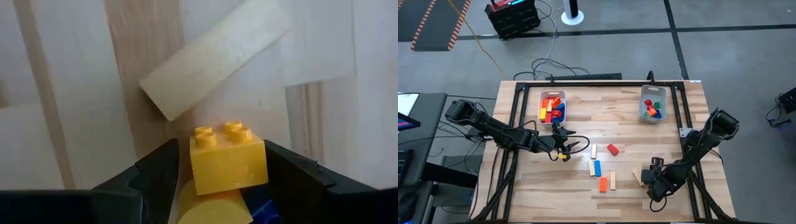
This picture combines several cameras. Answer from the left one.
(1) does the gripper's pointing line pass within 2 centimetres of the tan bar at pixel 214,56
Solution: No.
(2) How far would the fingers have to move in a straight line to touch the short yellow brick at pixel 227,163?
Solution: ~31 millimetres.
